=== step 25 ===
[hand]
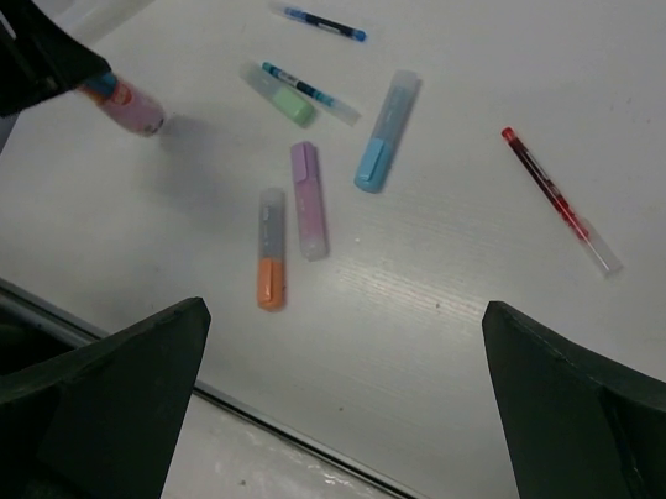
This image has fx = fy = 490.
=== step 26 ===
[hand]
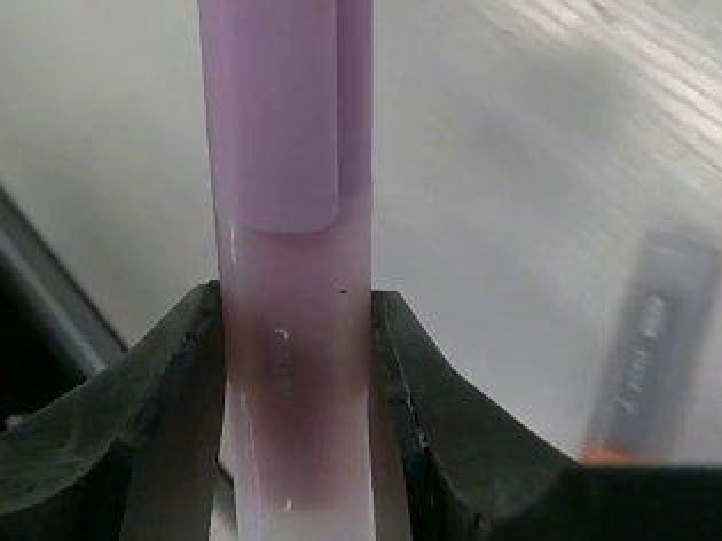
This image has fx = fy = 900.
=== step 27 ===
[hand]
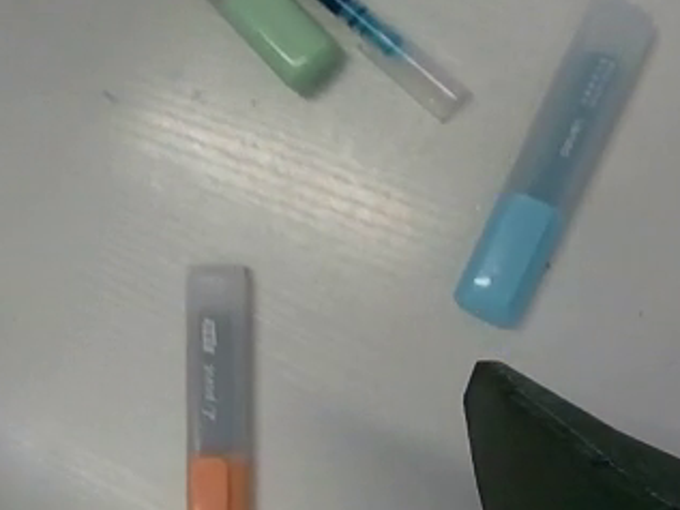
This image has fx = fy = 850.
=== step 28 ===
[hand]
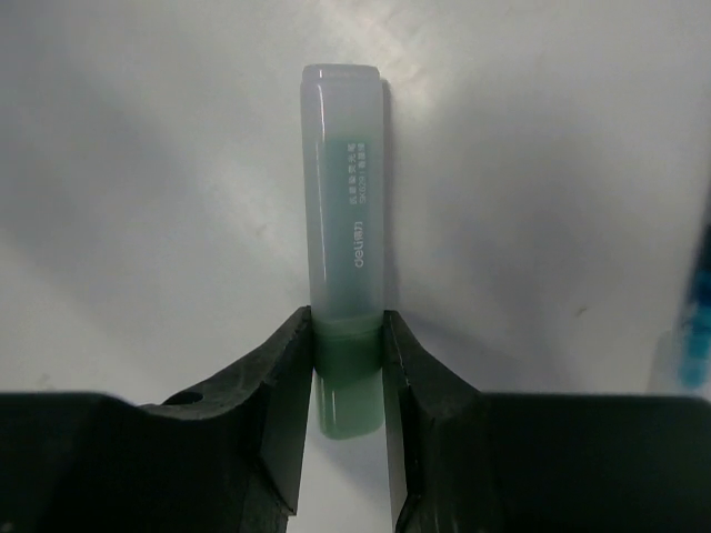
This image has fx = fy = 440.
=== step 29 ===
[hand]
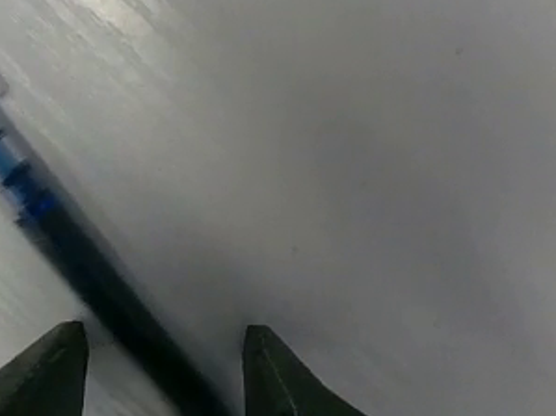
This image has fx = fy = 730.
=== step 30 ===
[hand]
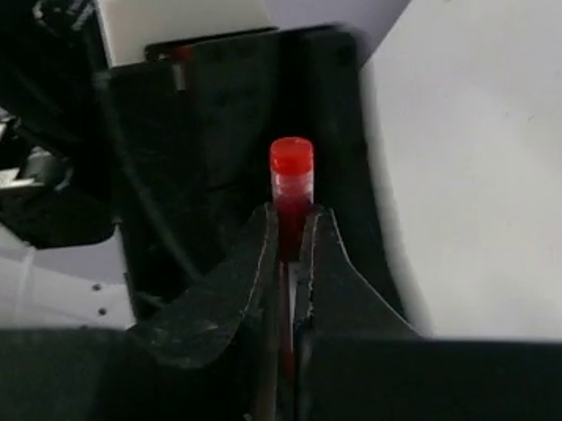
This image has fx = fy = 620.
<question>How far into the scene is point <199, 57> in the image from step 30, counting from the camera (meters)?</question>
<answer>Looks like 0.192 m.</answer>
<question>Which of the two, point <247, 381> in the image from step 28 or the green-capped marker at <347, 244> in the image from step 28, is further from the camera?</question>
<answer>The green-capped marker at <347, 244> in the image from step 28 is the more distant one.</answer>
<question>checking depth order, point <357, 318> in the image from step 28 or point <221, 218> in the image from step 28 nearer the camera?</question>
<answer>That would be point <357, 318> in the image from step 28.</answer>
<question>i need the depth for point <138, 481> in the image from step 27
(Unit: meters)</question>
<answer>Close to 0.329 m.</answer>
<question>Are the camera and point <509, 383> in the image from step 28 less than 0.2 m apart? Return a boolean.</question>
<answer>True</answer>
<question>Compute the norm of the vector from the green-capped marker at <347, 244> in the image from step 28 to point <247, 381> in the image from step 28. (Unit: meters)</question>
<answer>About 0.052 m, straight-line.</answer>
